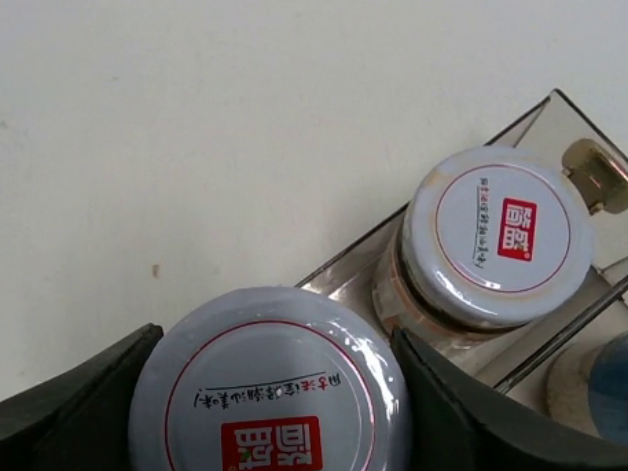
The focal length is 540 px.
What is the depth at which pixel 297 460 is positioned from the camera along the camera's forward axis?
0.343 ft

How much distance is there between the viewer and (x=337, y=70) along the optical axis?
0.309 meters

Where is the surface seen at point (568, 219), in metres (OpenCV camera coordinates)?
(0.083, -0.005, 0.179)

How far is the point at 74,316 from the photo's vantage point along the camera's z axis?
258 millimetres

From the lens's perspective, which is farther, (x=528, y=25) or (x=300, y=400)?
(x=528, y=25)

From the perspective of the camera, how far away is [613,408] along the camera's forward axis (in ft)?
0.644

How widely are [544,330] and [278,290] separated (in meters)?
0.188

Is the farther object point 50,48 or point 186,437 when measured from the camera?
point 50,48

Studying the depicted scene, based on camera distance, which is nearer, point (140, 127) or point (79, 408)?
point (79, 408)

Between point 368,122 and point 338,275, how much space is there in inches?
3.47

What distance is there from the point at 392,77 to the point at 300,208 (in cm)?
9.4

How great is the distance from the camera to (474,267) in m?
0.172

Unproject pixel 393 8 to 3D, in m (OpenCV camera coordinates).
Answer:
(0.046, -0.131, 0.324)

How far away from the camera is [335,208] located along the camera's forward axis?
0.282 metres

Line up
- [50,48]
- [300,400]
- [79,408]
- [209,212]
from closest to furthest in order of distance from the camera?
[79,408] → [300,400] → [209,212] → [50,48]

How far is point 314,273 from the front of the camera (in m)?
0.257

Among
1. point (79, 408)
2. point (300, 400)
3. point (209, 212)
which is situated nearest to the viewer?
point (79, 408)

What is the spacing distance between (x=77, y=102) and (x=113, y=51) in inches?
1.44

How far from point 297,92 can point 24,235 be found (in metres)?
0.163

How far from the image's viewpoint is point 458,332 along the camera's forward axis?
19.3 cm

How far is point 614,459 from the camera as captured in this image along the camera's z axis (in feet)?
0.197

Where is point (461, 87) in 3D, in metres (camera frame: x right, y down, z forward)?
(0.082, -0.082, 0.309)

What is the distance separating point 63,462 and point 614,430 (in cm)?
19.4
